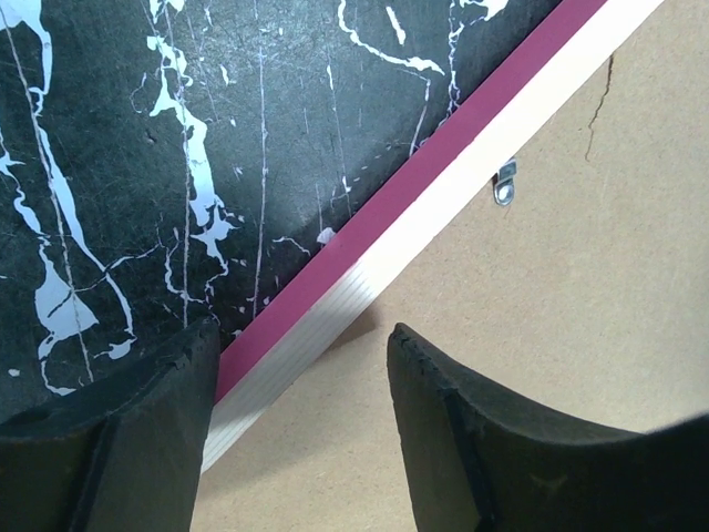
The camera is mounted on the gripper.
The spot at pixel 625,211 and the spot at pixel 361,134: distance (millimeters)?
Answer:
112 millimeters
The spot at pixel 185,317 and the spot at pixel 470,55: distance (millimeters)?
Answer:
119 millimeters
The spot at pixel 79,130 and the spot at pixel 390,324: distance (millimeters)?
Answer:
107 millimeters
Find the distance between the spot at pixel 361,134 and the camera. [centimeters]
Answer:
14.6 centimeters
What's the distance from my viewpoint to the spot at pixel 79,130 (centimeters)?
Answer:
11.2 centimeters
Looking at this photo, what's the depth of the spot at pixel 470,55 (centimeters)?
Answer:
15.2 centimeters
